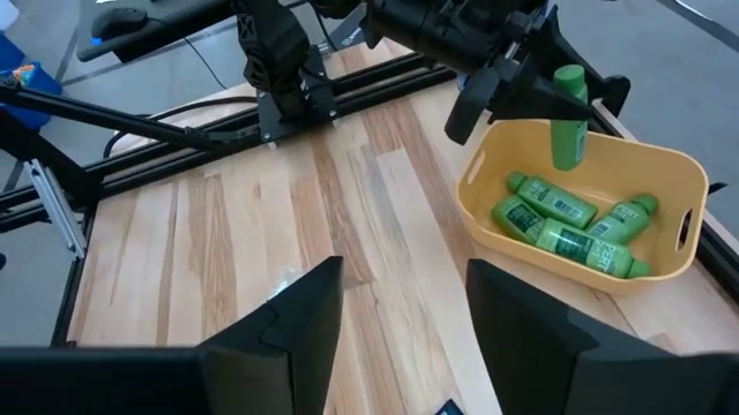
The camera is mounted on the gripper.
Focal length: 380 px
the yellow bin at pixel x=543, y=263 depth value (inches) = 15.0
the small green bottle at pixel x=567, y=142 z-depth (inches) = 13.6
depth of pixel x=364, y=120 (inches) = 23.4
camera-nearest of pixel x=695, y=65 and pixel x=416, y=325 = pixel x=416, y=325
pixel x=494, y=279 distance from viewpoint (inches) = 3.5
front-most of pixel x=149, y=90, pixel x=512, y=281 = pixel x=512, y=281
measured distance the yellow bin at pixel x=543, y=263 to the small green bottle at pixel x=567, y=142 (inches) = 4.8
